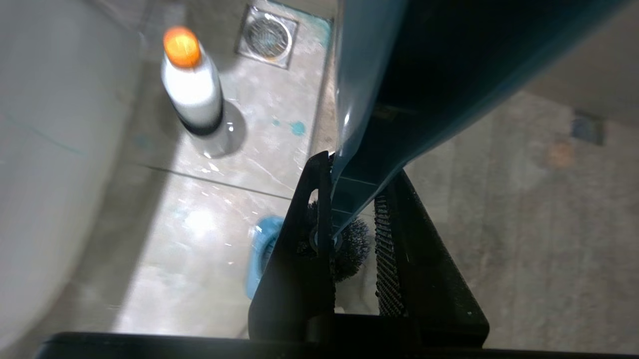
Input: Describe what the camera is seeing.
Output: A black gripper reaches down over a tiled floor in what looks like a wet room, with a large blue-grey object close to the camera between its jaws. The floor has some blue stains, and the surfaces at the sides are blurry.
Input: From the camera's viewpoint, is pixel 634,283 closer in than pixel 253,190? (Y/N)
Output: N
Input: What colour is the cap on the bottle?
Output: Orange
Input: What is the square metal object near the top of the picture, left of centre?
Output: It is a drain cover set into the floor.
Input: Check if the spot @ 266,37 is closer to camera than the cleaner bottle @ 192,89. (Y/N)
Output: N
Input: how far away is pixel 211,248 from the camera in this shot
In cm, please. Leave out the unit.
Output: 52.7
